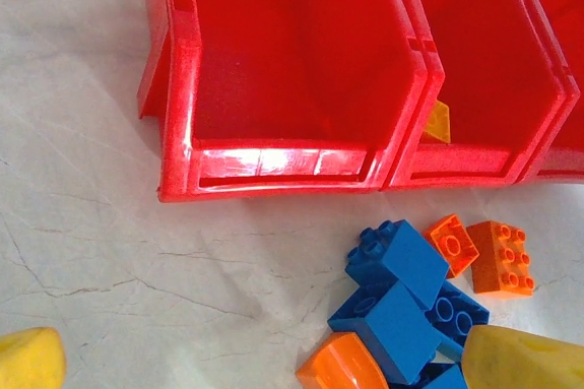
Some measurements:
- Should I tell a person facing the camera to turn to their right from the orange curved lego located at (x=342, y=377) to find the small orange brick located at (x=449, y=237)?
- no
- Held up as a printed transparency and seen from its reverse side, which side of the small orange brick located at (x=449, y=237) would the orange curved lego located at (x=342, y=377) be on, left or right?
- right
- If the items were listed from top to bottom as they appear in the image, would the orange curved lego located at (x=342, y=377) come after the small orange brick located at (x=449, y=237)?
- yes
